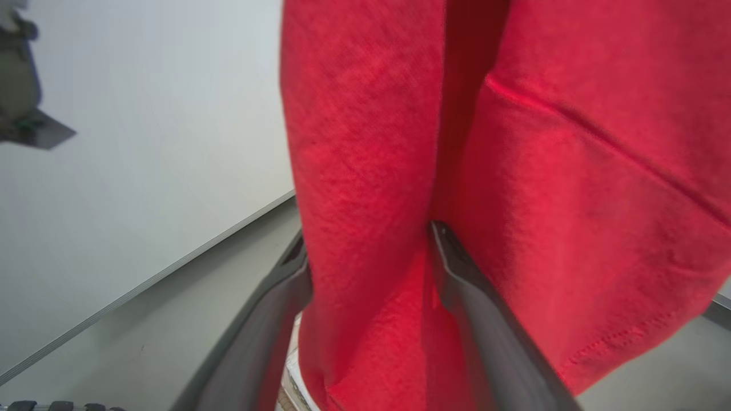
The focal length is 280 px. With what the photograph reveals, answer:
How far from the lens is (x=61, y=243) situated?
376 millimetres

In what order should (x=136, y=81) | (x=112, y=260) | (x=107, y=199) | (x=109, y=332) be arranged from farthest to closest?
(x=109, y=332) > (x=112, y=260) > (x=107, y=199) > (x=136, y=81)

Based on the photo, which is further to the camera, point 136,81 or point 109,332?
point 109,332

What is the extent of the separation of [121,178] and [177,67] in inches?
7.10

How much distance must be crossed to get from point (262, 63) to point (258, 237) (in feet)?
1.251

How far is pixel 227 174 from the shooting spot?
513 mm

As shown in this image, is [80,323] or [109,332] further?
[109,332]

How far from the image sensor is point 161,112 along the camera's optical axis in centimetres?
39.0

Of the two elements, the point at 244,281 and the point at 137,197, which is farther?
the point at 244,281

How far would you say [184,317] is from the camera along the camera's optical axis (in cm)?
52.6

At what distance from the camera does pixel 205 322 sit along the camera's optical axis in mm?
520

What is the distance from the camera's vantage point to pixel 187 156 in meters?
0.446

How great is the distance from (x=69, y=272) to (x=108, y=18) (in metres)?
0.364

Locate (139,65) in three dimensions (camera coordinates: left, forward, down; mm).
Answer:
(291, 347, -180)

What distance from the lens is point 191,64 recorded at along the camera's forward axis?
38.8 centimetres

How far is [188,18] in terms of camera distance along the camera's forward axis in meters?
0.359

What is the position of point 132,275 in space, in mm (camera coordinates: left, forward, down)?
(407, 475, 124)

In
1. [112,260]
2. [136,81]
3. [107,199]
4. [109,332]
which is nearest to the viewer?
[136,81]

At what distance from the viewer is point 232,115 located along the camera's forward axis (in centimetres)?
46.6

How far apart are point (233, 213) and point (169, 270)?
0.157 metres

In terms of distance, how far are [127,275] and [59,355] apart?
0.642 feet

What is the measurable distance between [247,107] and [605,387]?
74.0 cm

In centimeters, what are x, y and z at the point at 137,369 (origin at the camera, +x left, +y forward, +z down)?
(39.2, 46.2, 28.5)
